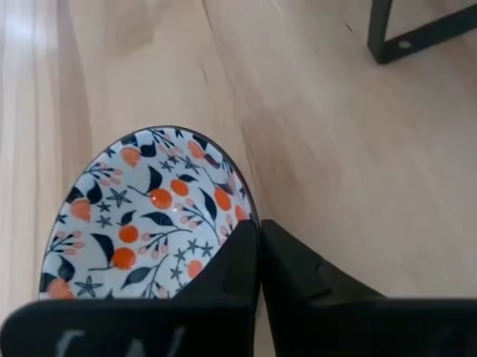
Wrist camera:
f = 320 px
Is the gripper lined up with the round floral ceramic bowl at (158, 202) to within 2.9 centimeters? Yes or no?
no

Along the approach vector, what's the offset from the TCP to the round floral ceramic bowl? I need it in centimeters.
About 4.8 centimeters along the axis.

